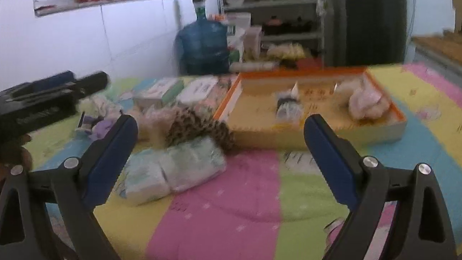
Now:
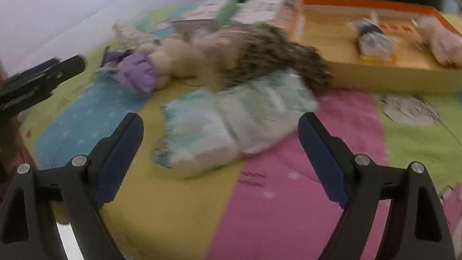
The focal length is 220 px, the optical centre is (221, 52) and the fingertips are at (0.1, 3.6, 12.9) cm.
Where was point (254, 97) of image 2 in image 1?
[180, 154]
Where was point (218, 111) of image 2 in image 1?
[157, 163]
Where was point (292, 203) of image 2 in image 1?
[203, 222]
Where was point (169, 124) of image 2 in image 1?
[127, 170]
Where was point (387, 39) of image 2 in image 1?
[297, 108]
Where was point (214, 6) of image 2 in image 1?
[165, 86]
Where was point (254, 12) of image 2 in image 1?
[192, 92]
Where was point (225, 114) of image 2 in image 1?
[161, 165]
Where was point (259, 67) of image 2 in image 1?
[183, 135]
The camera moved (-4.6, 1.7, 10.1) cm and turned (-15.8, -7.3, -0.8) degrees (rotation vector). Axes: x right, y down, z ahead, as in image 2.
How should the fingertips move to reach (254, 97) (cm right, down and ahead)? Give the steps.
In image 1: (180, 154)
Lens distortion: too large to triangulate
Depth: about 17.8 cm
Right of the camera = (x - centre x) * depth / focal length = (254 - 221) * 17.8 / 220 = 2.7 cm
Down from the camera = (y - centre y) * depth / focal length = (97 - 52) * 17.8 / 220 = 3.6 cm
Offset = (right, down, depth) - fingertips = (2.7, 3.6, 17.8) - (0.1, 3.6, 12.9) = (2.6, 0.0, 4.9) cm
Between the fingers? no
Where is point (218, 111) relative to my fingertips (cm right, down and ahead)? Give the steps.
In image 1: (157, 163)
Lens distortion: too large to triangulate
Depth: about 18.1 cm
Right of the camera: about -0.3 cm
Down from the camera: about 5.0 cm
Offset = (right, down, depth) - fingertips = (-0.3, 5.0, 18.1) - (0.1, 3.6, 12.9) = (-0.4, 1.4, 5.2) cm
Between the fingers? no
